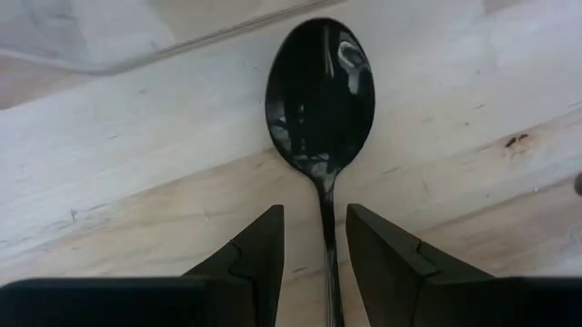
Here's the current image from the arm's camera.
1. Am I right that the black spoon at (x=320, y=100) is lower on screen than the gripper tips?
no
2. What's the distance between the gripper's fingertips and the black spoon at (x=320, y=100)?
43 millimetres
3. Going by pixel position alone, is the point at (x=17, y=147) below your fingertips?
no
